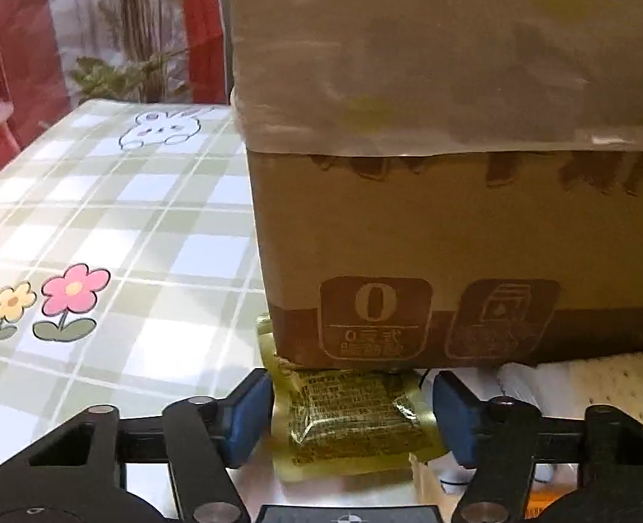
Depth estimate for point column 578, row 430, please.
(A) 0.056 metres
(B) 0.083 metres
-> (B)
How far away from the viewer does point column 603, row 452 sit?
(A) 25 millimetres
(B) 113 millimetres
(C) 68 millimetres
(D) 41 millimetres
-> (C)
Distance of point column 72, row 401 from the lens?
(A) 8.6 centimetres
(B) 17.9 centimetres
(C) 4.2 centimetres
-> (B)
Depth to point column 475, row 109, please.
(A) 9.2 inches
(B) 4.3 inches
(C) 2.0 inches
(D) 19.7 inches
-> (B)
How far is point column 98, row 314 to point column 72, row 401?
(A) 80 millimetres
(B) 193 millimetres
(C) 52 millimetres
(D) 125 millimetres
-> (C)
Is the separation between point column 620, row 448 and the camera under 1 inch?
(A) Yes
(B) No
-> (B)
